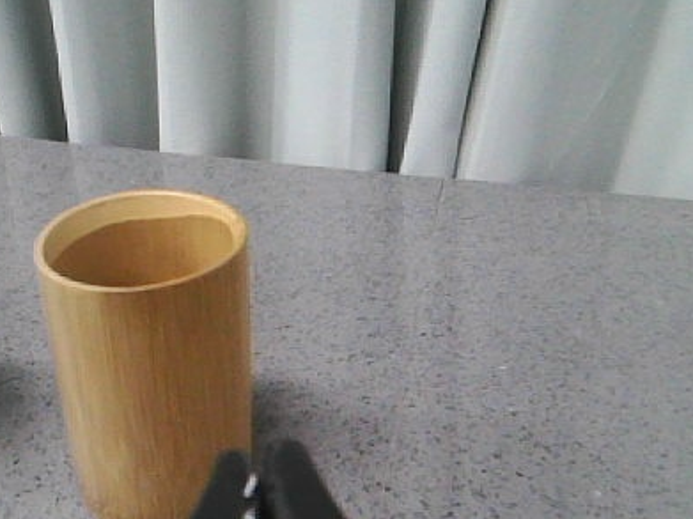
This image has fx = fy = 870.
Locate the bamboo cylinder with one point.
(144, 356)
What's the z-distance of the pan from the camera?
Pan not visible.
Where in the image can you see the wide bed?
No wide bed visible.
Given 30 cm, is the spot at pixel (190, 2) nearer the camera than that?
No.
Any idea how far the spot at pixel (497, 121) is from the spot at pixel (13, 172)?
37.2 cm.
